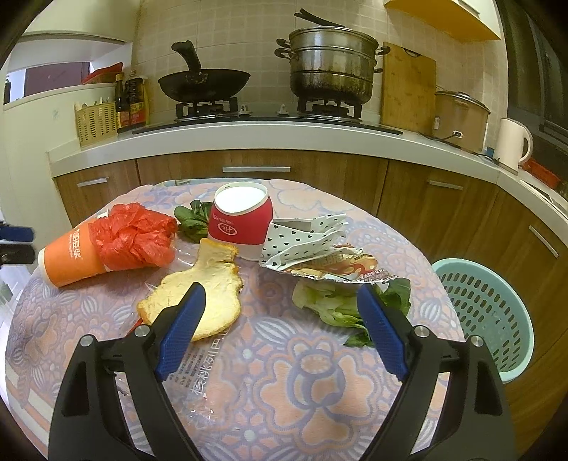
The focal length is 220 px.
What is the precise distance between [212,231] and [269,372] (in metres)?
0.144

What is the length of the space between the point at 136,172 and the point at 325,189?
45.3cm

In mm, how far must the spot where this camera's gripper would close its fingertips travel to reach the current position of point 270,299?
64

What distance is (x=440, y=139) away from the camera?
0.666 m

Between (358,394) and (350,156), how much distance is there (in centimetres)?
42.7

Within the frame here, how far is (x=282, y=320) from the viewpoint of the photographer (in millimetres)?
170

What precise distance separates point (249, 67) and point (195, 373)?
102.7 centimetres

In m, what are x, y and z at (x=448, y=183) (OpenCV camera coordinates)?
(0.448, -0.129, 0.459)

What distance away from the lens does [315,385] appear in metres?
0.124

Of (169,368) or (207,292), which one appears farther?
(207,292)

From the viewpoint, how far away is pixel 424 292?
0.625 feet

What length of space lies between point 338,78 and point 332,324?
2.058 feet

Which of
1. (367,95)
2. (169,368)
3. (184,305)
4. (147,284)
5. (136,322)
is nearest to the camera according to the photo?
(169,368)

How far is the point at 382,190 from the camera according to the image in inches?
18.81

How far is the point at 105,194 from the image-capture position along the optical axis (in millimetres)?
447

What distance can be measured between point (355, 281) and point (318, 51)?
0.640 m

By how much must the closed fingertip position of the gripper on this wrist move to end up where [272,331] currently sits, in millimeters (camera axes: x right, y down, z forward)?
(-9, 43, 32)

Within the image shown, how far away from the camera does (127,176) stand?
0.429 meters

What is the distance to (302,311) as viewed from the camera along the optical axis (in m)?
0.177

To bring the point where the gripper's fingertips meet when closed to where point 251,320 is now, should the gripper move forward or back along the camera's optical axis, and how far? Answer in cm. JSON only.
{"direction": "forward", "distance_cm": 3.9}

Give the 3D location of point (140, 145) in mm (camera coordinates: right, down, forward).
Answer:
(-317, -191, 383)

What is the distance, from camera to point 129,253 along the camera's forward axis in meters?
0.158

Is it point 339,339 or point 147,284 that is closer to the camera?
point 339,339

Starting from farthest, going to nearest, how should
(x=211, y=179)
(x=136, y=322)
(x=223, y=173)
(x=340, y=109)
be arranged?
(x=340, y=109)
(x=223, y=173)
(x=211, y=179)
(x=136, y=322)

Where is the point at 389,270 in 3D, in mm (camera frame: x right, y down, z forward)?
(117, 43, 218)

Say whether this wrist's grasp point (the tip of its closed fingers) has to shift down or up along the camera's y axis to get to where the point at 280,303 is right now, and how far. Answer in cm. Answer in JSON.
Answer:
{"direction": "down", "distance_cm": 2.7}

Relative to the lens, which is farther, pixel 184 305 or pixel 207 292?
pixel 207 292
